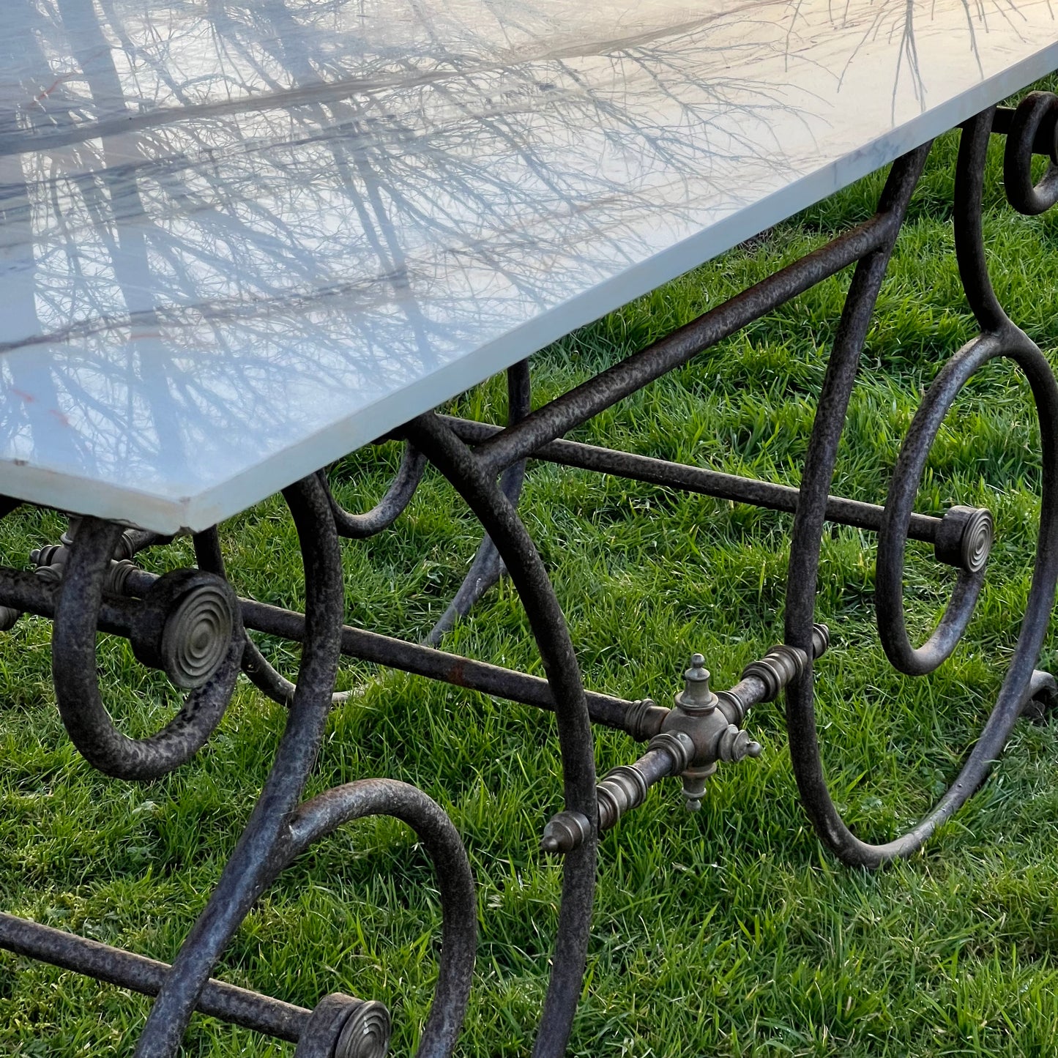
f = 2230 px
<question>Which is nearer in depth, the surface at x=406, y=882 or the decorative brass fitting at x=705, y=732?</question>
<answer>the decorative brass fitting at x=705, y=732</answer>
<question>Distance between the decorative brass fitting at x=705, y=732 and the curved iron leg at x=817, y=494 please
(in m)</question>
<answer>0.25 m</answer>
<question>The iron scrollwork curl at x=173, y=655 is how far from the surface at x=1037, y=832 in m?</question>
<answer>1.28 m</answer>
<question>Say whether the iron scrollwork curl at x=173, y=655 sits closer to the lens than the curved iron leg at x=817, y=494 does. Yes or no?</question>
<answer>yes</answer>
